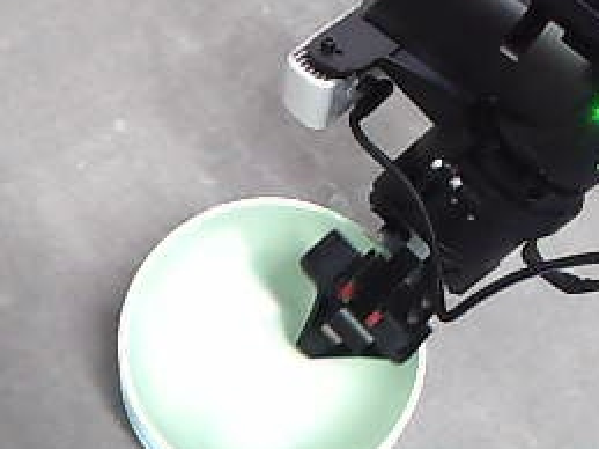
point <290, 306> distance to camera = 53.9 centimeters
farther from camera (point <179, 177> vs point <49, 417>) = point <179, 177>
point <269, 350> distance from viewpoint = 52.7 centimeters
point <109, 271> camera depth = 57.1 centimeters
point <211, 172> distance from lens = 61.8 centimeters
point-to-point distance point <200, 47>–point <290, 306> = 20.7 centimeters
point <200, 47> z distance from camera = 66.8 centimeters
